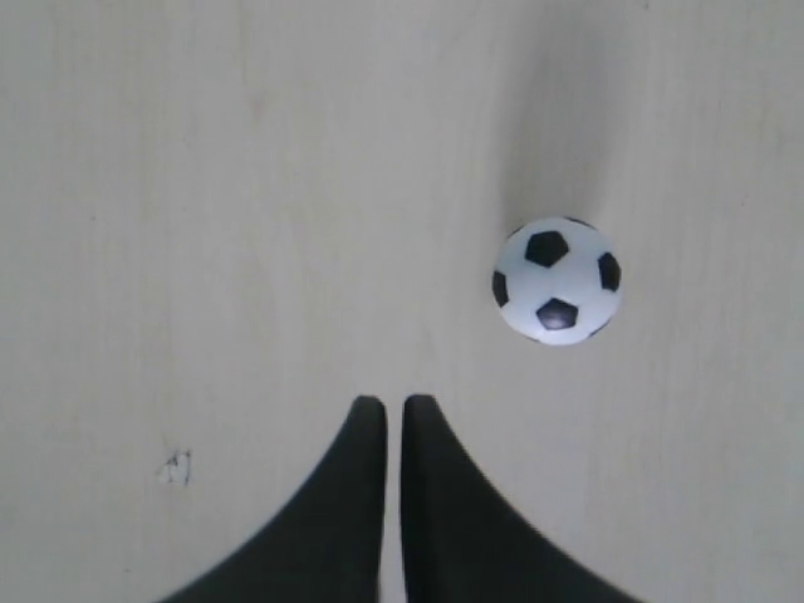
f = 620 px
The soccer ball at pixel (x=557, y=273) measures 3.3 centimeters across.
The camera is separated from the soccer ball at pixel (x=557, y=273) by 15.9 centimeters.
